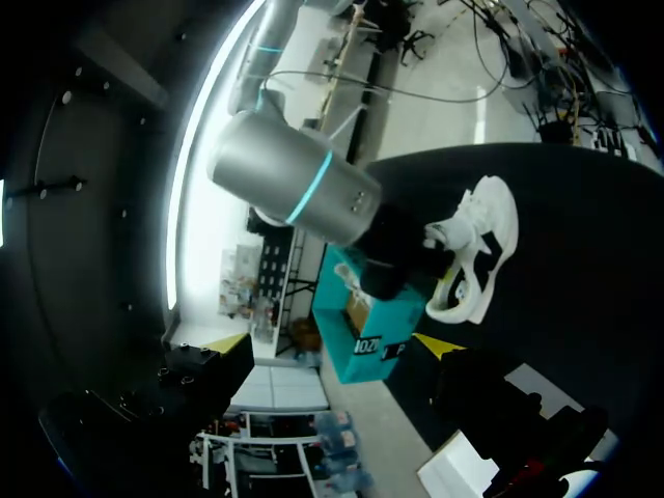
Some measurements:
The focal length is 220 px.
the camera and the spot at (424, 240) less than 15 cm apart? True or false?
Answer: false
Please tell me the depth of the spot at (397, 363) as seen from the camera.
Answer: It's about 55 cm away.
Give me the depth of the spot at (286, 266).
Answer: Estimated at 297 cm.
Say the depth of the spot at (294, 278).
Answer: The camera is 349 cm from the spot at (294, 278).
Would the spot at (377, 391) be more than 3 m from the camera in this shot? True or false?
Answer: false
